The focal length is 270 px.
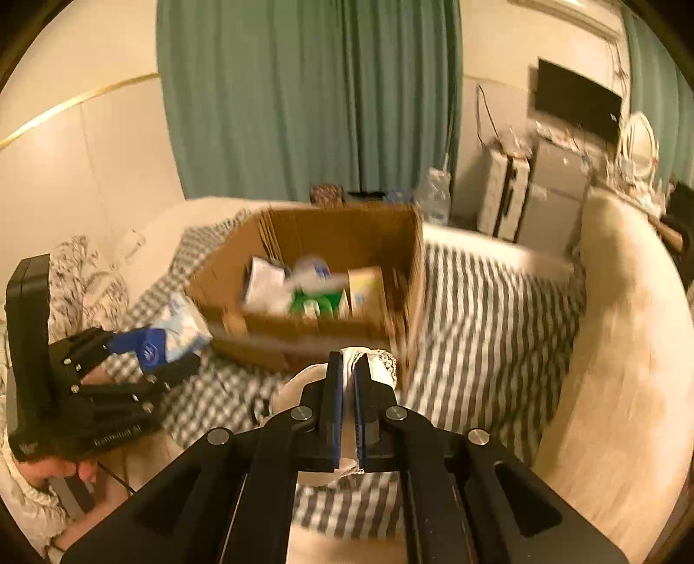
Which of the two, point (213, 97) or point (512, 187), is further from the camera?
point (512, 187)

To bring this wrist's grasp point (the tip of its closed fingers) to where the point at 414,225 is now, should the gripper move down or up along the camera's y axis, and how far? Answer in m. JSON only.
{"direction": "up", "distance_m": 0.139}

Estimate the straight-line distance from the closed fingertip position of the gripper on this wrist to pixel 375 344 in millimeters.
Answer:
131

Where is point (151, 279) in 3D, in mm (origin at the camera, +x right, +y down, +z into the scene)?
(-508, -32, 562)

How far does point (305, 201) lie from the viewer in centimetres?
173.6

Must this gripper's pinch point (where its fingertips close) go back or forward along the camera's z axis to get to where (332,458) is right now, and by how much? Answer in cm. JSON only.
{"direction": "back", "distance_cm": 6.5}

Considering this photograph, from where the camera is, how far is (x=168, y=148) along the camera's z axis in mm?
730

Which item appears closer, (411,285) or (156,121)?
(411,285)

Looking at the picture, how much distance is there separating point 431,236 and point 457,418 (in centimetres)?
40.1

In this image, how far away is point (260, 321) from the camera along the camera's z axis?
26.0 centimetres

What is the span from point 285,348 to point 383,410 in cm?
22.7

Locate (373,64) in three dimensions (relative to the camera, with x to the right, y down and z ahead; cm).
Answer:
(21.9, -181.7, 156.6)

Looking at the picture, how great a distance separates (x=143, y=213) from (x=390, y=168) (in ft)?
6.40

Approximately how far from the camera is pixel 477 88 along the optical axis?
4.417 feet

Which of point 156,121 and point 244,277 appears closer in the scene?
point 244,277

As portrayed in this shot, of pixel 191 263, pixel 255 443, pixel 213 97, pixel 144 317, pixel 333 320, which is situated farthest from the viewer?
pixel 213 97

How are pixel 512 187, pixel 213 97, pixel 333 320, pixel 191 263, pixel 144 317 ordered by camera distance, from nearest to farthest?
pixel 333 320
pixel 144 317
pixel 191 263
pixel 213 97
pixel 512 187

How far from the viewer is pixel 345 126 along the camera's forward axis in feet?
6.52

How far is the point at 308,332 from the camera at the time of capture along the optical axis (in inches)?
10.08

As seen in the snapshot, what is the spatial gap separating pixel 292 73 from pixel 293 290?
1.52 metres

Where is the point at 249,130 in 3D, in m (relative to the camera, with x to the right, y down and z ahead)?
(-0.490, -0.810, 1.110)

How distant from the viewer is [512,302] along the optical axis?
386 mm

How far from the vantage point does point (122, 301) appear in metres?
0.47

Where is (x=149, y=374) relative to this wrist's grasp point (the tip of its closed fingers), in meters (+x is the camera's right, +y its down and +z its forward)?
(-0.133, 0.019, 0.008)

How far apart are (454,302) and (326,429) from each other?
1.282ft

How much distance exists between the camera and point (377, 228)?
1.376ft

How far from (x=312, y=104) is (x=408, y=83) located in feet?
2.62
